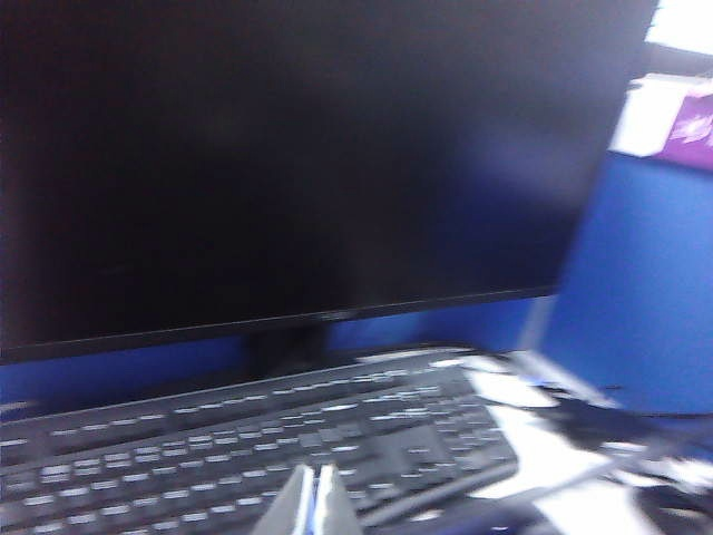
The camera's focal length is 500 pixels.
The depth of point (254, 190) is 13.5 in.
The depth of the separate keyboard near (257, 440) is 16.1 in.
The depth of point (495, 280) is 20.5 in.
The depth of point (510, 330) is 33.5 in.
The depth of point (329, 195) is 14.7 in.
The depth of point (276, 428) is 16.7 in.
